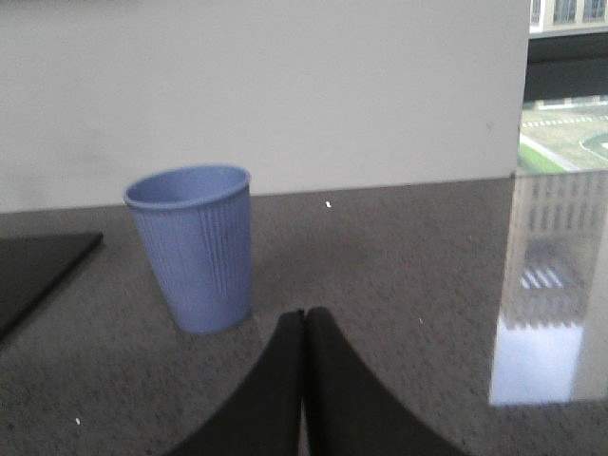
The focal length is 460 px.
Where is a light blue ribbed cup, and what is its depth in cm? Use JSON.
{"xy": [191, 213], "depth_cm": 28.1}
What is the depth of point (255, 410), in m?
0.071
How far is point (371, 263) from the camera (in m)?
0.424
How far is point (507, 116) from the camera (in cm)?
55.1
